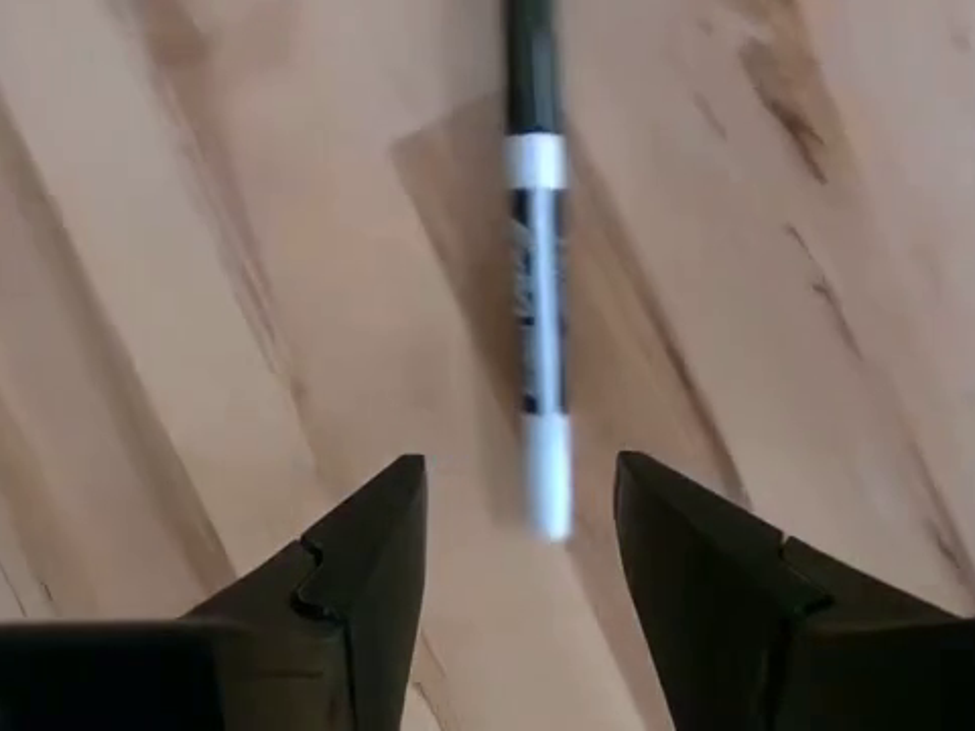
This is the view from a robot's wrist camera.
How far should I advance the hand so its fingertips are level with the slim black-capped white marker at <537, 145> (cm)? Roughly 5.2 cm ahead of the tips.
